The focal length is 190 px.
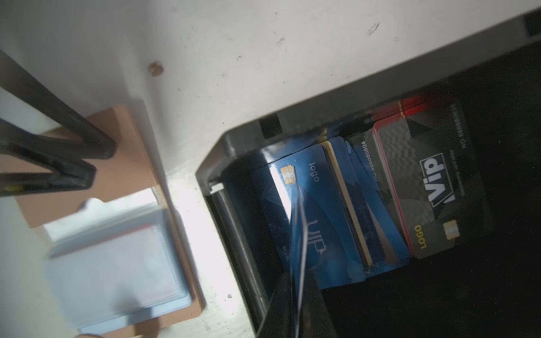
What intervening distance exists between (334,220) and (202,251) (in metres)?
0.10

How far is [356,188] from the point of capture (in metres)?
0.12

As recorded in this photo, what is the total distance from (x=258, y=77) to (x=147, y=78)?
0.286 feet

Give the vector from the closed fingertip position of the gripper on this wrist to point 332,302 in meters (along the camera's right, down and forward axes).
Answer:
(0.034, 0.029, 0.032)

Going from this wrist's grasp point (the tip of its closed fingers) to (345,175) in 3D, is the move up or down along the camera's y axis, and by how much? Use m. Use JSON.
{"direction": "up", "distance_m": 0.051}

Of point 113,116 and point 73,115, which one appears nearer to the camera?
point 73,115

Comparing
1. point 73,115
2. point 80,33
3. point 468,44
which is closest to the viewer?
point 468,44

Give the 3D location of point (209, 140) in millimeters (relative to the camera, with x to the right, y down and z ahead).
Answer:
(-54, -25, 146)

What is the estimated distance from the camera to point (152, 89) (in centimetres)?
14.6

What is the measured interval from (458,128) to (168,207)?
0.700 ft

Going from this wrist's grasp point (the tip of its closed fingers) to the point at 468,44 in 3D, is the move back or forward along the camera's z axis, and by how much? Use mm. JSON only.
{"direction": "back", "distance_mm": 31}

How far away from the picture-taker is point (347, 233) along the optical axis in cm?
12.6

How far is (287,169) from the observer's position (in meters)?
0.13

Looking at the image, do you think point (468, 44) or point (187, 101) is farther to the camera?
point (187, 101)

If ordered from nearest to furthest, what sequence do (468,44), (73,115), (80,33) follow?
(468,44) → (73,115) → (80,33)

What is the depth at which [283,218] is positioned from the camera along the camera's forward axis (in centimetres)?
13.2

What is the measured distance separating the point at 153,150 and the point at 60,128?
5.6cm

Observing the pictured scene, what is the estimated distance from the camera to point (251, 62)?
0.14 metres

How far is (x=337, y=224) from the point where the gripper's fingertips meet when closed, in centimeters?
5.2

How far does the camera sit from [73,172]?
110 mm

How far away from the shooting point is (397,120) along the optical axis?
122 millimetres

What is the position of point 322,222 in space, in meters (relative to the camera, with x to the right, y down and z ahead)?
(0.028, 0.029, 0.126)

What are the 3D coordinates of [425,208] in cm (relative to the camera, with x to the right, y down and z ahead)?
(9.5, 2.0, 12.3)

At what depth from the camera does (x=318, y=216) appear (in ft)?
0.41

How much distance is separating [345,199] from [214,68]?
5.15 inches

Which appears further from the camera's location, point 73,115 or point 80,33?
point 80,33

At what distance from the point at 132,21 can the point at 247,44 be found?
0.09 meters
